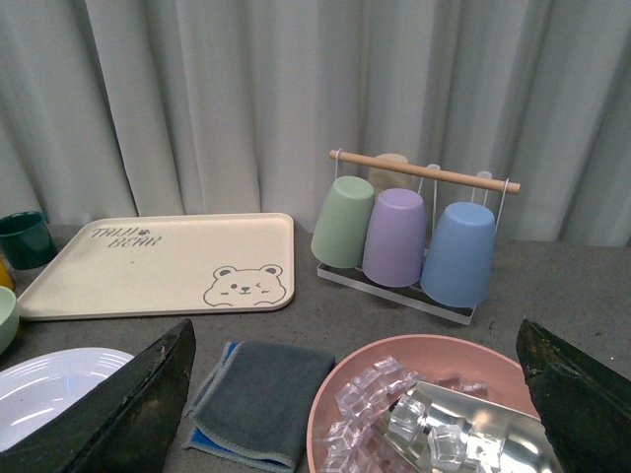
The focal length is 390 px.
The pink ice bowl at column 434, row 408 — how far ahead of the fingertips along the approach axis?
A. 230 millimetres B. 126 millimetres
Answer: B
What's the lateral misalignment of the cup rack at column 414, row 232 relative to the jaws?
A. 108 millimetres to the right B. 108 millimetres to the left
Answer: A
State the lateral offset of the pink ice bowl at column 434, row 408 with respect to the gripper tips.
A. 85 millimetres to the right B. 85 millimetres to the left
Answer: A
wrist view, how much up or down to line the jaws with the pink ice bowl at column 434, row 408?
A. 200 millimetres down B. 200 millimetres up
Answer: A
find the forward offset of the cup rack at column 414, row 232 from the fingertips along the tool axis
A. 74 millimetres B. 708 millimetres C. 334 millimetres D. 158 millimetres
Answer: C
